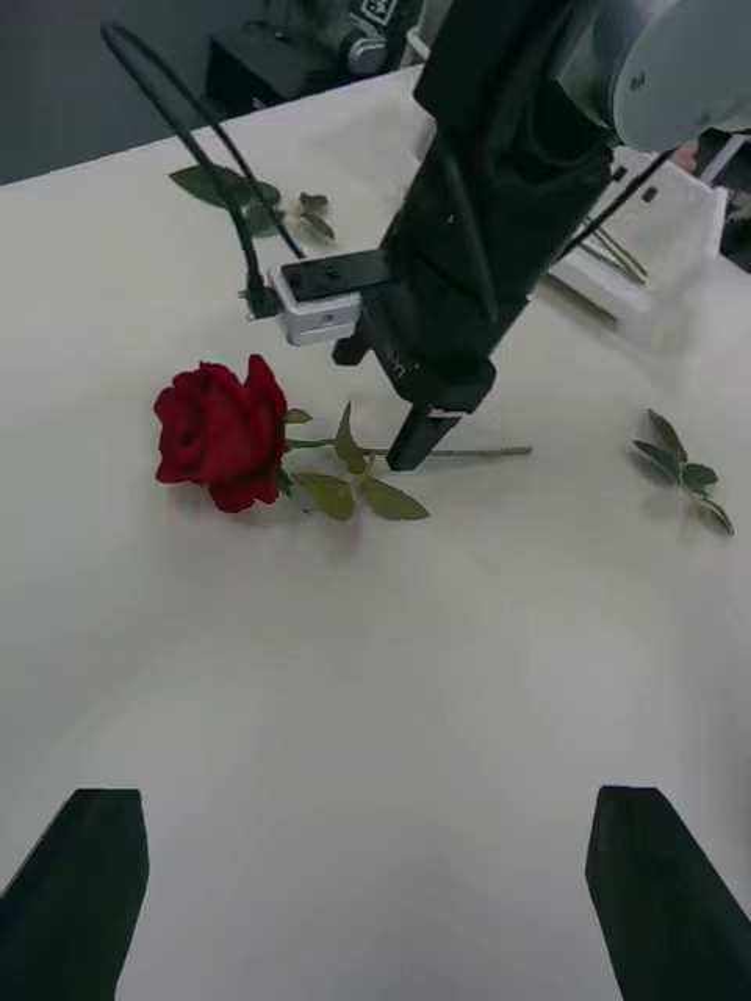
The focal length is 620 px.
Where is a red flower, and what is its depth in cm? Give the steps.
Location: (212, 429)
Edge pixels: (218, 365), (225, 510)
Apparent size = sqrt((225 - 218)^2 + (510 - 365)^2) = 145 px
True size ≈ 8.7 cm
Depth = focal length * true size / apparent size = 620 * 8.7 / 145 = 37.2 cm
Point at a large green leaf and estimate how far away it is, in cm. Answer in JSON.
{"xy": [344, 446], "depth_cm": 40.9}
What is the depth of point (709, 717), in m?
0.440
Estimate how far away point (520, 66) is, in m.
0.238
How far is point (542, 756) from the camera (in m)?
0.373
